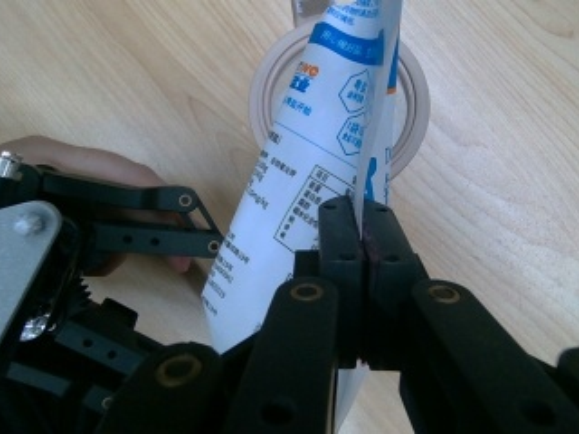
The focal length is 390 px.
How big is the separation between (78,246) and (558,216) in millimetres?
273

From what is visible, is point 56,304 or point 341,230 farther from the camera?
point 56,304

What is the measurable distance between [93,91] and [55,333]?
7.25 inches

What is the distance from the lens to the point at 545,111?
0.25 m

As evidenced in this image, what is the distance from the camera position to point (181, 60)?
0.27 m

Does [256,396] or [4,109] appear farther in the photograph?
[4,109]

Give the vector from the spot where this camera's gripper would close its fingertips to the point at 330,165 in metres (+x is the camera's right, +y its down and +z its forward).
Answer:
(-0.004, -0.024, 0.019)

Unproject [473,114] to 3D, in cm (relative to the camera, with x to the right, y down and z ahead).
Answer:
(12.3, -6.8, 25.3)

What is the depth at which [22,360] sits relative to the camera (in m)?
0.15

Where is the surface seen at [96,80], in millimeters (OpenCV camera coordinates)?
(-131, -93, 278)

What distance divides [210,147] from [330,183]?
15.6 centimetres

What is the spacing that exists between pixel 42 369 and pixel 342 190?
130 millimetres

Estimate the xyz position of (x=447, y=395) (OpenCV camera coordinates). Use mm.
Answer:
(24, 27, 57)

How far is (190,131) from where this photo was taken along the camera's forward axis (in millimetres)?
271

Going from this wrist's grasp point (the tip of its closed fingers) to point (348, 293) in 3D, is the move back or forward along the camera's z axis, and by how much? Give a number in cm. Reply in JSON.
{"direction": "back", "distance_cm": 3.0}

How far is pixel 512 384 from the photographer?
5.0 cm

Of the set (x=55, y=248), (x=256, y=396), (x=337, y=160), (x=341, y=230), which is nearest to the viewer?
(x=256, y=396)

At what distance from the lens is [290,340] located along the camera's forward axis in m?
0.06

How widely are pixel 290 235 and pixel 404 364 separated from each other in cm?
6.8

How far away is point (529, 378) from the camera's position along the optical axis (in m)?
0.05

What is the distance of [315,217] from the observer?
13.4cm

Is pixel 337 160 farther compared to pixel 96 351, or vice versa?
pixel 96 351

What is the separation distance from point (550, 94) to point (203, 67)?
23.5 cm

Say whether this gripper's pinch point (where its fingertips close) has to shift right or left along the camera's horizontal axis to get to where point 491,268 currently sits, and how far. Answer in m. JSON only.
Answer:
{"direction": "right", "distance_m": 0.115}

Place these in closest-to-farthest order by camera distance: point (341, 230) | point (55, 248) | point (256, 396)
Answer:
point (256, 396), point (341, 230), point (55, 248)

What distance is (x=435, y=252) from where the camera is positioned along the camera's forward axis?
0.25m

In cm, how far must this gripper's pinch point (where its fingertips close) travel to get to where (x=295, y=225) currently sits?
3.0
